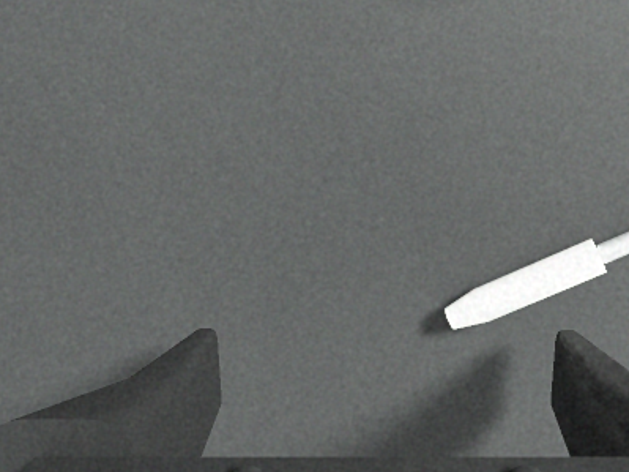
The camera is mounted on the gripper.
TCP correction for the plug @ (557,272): 0.033 m to the right, then 0.018 m up
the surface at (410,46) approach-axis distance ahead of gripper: 0.010 m
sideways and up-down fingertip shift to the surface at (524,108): 0.026 m to the right, then 0.048 m up
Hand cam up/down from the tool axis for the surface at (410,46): up
